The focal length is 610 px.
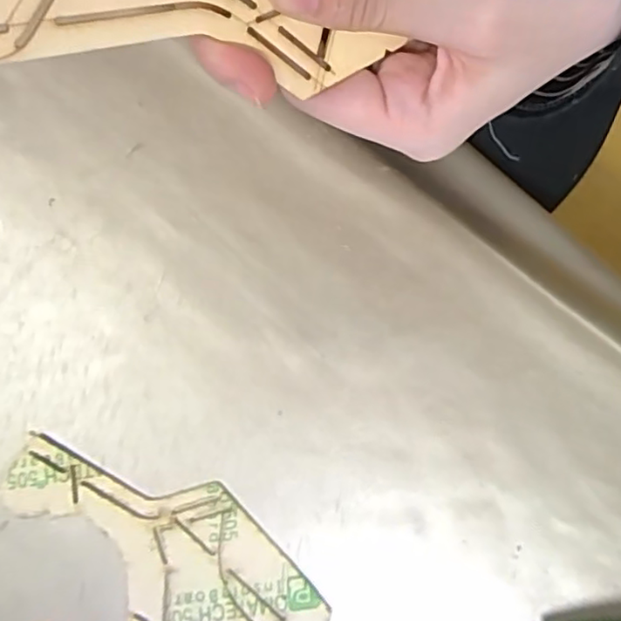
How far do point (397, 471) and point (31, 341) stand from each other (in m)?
0.194

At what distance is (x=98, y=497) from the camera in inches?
12.83

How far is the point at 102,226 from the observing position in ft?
1.084

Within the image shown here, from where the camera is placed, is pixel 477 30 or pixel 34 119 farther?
pixel 34 119

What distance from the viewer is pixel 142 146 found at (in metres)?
0.331

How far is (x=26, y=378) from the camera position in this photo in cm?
33.4

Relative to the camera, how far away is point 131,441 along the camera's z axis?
0.327 m

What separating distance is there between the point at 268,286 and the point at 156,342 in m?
0.061

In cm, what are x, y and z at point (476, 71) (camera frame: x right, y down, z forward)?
(4.8, -6.9, 16.3)

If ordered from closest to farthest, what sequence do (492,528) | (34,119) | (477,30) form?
(477,30), (492,528), (34,119)

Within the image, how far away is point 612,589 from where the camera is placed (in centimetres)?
30.1

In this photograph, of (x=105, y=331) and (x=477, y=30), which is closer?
(x=477, y=30)

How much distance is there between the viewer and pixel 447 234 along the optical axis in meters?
0.310

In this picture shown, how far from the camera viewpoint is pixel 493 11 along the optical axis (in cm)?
14.1

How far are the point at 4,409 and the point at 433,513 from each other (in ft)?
0.707

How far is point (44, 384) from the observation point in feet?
1.093

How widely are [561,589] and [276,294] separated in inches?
7.72

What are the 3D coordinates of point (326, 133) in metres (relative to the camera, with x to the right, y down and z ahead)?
(0.009, -0.096, 0.317)

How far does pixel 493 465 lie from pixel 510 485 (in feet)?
0.041

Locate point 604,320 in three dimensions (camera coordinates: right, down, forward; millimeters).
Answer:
(157, 5, 312)

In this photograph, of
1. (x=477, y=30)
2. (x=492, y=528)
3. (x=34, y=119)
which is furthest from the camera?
(x=34, y=119)

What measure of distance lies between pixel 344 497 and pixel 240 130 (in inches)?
7.58
